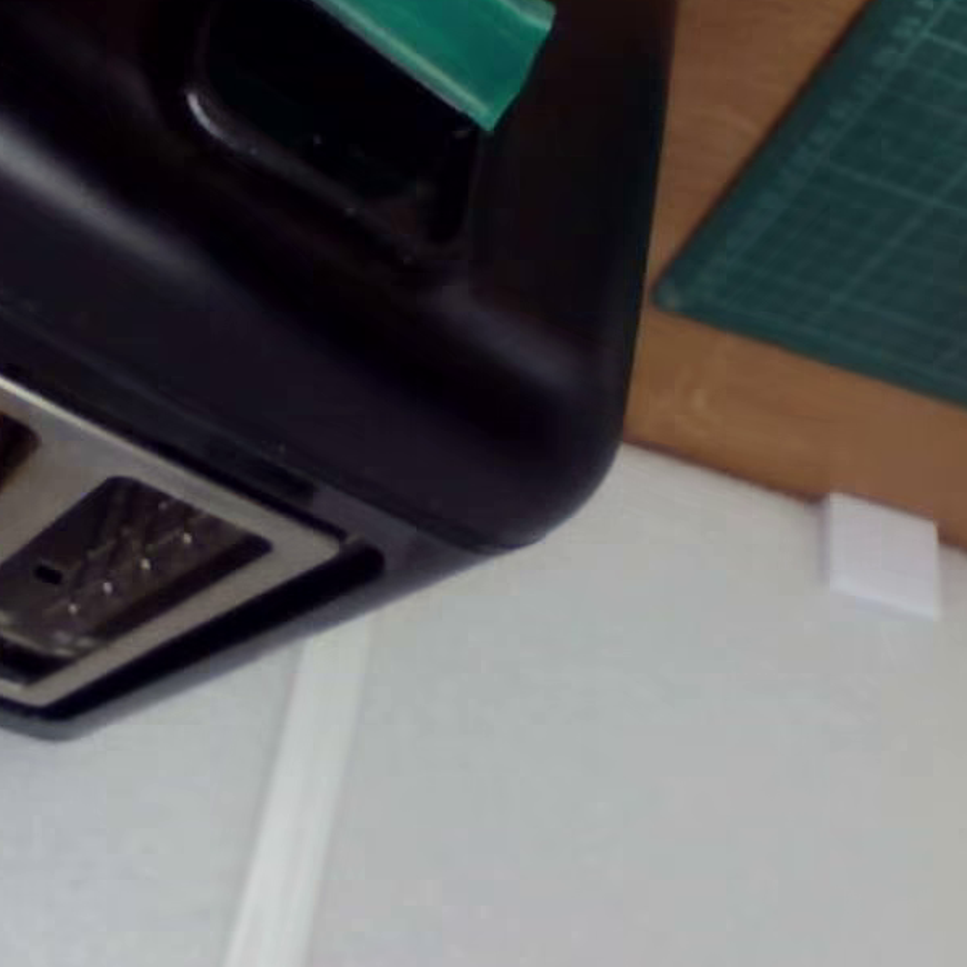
### Is the block at (879, 538) less than 14 centimetres in width? (yes/no)
yes

### In the photo, is the toaster further right or further left than the block at (879, 538)?
left

### Vertical direction only, in the image: which way is the block at (879, 538) from the toaster, up or down?
down

### The block at (879, 538) stays put while the toaster is moved to it. Is that move closer to the camera or farther from the camera?
farther

